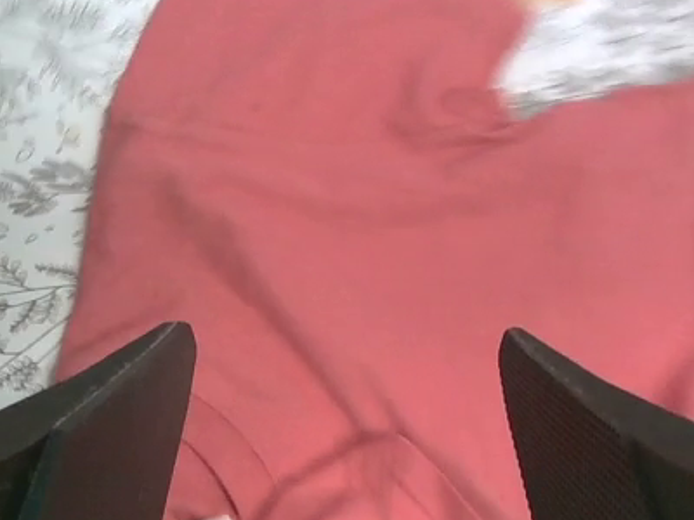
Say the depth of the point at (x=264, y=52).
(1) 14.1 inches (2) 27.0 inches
1
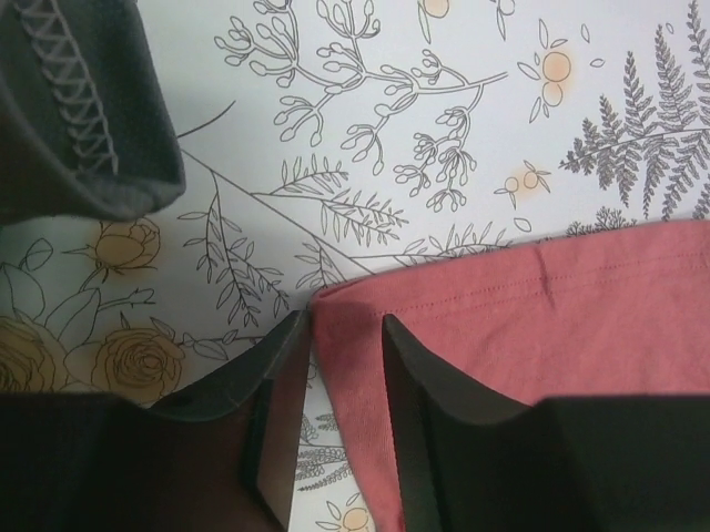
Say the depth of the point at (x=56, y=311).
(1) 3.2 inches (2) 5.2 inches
2
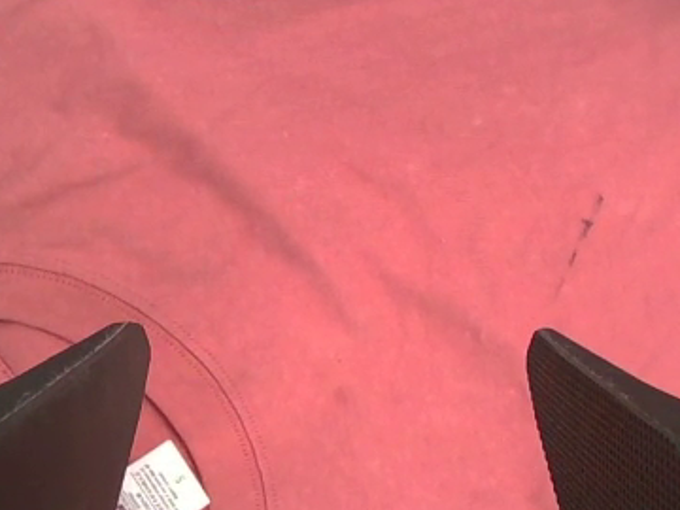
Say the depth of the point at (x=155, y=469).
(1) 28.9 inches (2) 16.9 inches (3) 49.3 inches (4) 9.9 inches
4
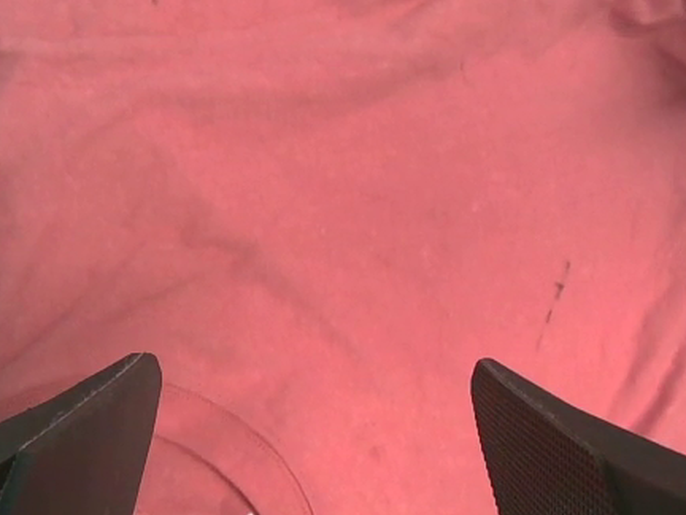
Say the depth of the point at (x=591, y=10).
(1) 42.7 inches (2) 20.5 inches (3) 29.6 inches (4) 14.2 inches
4
